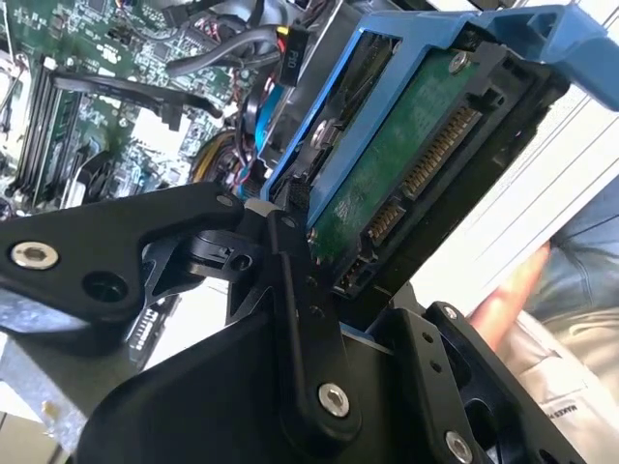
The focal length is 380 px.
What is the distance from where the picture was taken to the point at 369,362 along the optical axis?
0.288ft

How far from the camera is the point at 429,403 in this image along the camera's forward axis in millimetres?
73

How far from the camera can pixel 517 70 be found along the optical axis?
7.8 centimetres

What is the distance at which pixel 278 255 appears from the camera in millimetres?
96

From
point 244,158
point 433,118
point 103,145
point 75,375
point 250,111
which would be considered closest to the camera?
point 75,375

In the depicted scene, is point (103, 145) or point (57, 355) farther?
point (103, 145)

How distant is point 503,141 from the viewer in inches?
3.28

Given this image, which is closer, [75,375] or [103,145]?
[75,375]

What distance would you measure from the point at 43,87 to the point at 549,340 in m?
0.760

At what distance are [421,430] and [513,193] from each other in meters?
0.426

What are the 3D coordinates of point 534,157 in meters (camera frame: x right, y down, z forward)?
(0.244, -0.080, 0.409)

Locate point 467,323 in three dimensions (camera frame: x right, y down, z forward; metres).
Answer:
(0.048, 0.028, 0.115)

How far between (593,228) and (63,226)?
814mm

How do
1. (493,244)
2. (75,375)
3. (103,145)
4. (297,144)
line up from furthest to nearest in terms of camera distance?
(493,244), (103,145), (297,144), (75,375)

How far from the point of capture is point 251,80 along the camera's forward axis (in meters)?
0.348

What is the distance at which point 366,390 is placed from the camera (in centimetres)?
7.9

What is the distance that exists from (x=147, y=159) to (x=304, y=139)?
0.264 metres

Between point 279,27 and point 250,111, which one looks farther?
point 250,111

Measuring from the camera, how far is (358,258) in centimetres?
10.1

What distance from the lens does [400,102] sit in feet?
0.361

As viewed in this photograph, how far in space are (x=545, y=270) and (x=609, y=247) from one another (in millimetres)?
114

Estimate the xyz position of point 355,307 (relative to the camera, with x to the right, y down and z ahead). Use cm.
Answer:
(1.3, 2.2, 10.8)

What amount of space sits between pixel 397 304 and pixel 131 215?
0.075 m
